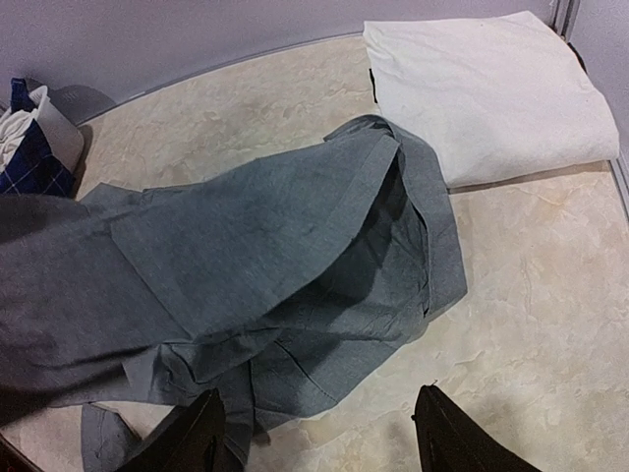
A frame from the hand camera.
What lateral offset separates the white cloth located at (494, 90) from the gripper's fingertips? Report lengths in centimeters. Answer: The side offset from the fingertips to the white cloth located at (494, 90) works out to 19.6 centimeters to the right.
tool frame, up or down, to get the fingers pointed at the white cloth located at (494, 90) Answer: In the tool frame, the vertical direction toward the white cloth located at (494, 90) is up.
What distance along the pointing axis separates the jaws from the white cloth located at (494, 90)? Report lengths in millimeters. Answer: Depth-wise, along the approach, the white cloth located at (494, 90) lies in front of the fingers by 282 millimeters.
